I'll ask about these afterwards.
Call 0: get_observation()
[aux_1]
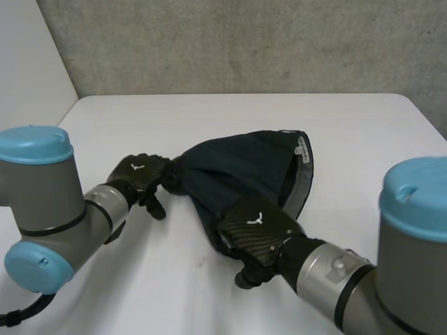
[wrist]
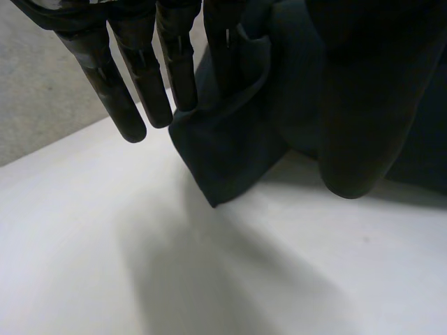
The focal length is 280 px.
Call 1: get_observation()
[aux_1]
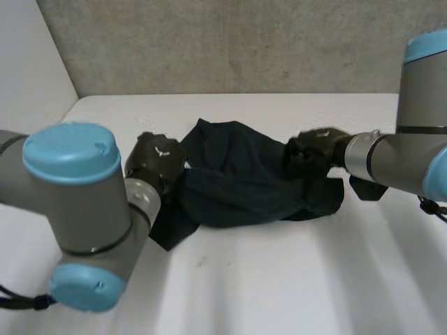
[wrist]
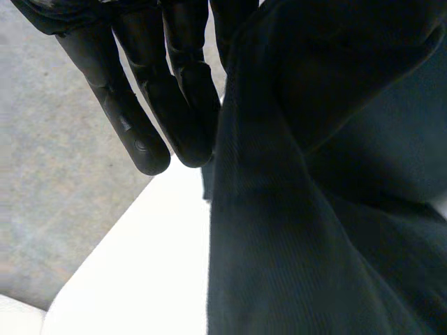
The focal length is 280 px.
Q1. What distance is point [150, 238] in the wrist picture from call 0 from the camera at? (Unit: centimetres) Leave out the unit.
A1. 31.8

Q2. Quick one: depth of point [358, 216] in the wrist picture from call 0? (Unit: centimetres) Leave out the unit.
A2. 27.4

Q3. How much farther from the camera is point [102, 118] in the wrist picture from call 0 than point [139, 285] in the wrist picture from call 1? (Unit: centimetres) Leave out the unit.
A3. 16.0

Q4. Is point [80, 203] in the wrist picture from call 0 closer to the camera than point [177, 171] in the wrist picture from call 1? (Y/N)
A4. Y

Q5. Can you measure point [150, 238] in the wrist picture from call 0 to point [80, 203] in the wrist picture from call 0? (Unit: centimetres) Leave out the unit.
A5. 15.1

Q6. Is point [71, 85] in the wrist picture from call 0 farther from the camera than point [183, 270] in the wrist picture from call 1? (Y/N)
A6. Y

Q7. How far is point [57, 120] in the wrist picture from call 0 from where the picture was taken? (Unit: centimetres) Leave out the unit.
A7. 58.3

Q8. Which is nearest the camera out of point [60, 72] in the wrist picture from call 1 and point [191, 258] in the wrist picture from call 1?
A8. point [191, 258] in the wrist picture from call 1

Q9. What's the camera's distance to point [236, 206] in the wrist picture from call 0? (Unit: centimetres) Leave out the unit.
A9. 32.3

